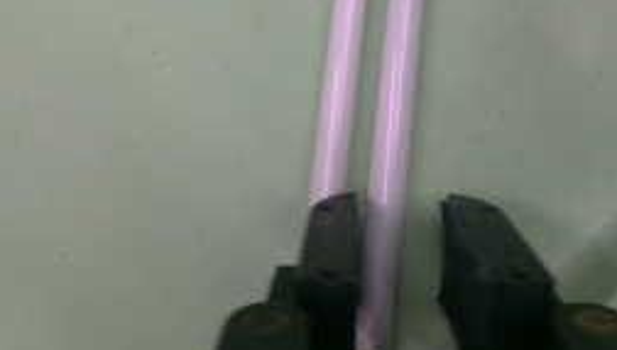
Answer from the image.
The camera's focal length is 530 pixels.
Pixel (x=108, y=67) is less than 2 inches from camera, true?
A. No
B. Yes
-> A
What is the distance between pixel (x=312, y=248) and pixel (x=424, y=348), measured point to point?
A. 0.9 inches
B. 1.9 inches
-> B
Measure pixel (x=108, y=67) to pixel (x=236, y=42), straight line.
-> 1.1 inches
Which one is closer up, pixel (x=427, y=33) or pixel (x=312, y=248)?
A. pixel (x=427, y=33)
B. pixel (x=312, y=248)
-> B
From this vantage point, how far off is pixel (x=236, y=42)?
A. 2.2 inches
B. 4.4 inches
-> B
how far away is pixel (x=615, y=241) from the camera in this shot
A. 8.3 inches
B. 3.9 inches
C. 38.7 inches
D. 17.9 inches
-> B
